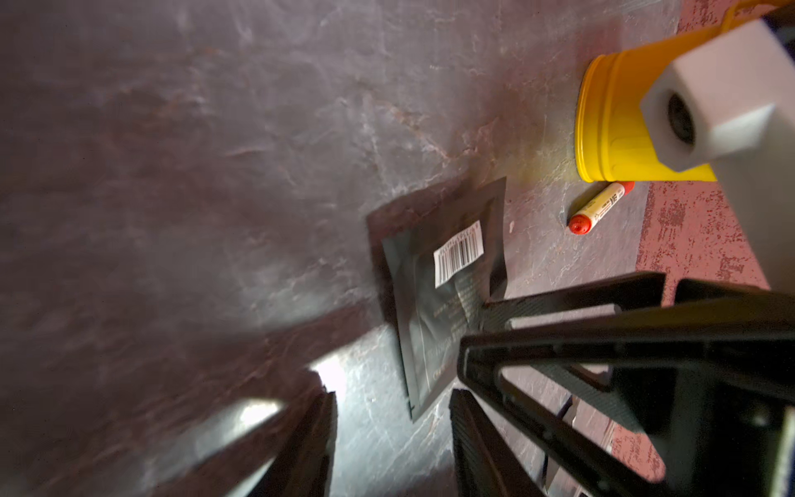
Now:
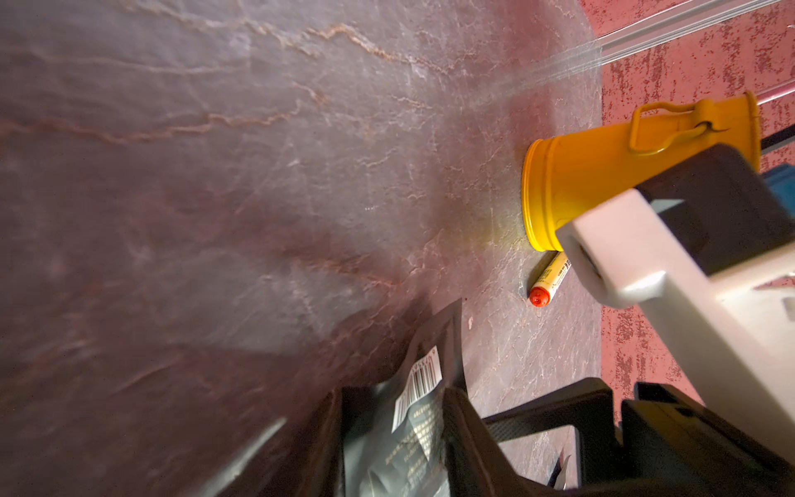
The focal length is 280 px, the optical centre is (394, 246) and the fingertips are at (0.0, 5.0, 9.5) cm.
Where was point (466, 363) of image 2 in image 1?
[505, 258]
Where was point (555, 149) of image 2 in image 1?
[622, 61]
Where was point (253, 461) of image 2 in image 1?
[324, 268]
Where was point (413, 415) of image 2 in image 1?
[458, 280]
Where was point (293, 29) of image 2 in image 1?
out of view
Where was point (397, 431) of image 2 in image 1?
[441, 288]
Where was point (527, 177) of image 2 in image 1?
[585, 93]
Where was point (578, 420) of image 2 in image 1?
[621, 300]
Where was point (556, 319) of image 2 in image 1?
[590, 260]
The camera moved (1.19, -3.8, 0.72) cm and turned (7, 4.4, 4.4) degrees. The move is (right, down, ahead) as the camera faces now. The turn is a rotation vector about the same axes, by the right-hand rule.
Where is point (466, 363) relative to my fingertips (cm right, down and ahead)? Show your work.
Same point in image 1: (505, 258)
Lens distortion: small, but non-square pixels can throw off triangulation
Depth ≈ 16.3 cm
Right of the camera ≈ 4.2 cm
Down from the camera ≈ 6.4 cm
Offset = (right, down, depth) - fingertips = (4.2, 6.4, 16.3) - (0.0, 5.0, 9.5) = (4.2, 1.4, 6.8) cm
Between the fingers? no
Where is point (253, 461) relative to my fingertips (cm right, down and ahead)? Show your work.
Same point in image 1: (324, 268)
Lens distortion: small
With the camera's turn undone = (324, 268) rotated by (-7, -4.4, -4.4) degrees = (302, 310)
Disparity in y = 310 - 461 = -151 px
Pixels from centre = 310 - 246 = 64 px
Depth = (focal length · move down - pixels from centre · move ahead) / disparity = (280 · (-3.8) - 64 · 0.72) / (-151) = (-1064 - 46.08) / (-151) = -1110.08 / (-151) = 7.4 cm
Right of the camera ≈ -3.7 cm
Down from the camera ≈ 5.3 cm
Offset = (right, down, depth) - fingertips = (-3.7, 5.3, 7.4) - (0.0, 5.0, 9.5) = (-3.7, 0.3, -2.1) cm
Between the fingers? maybe
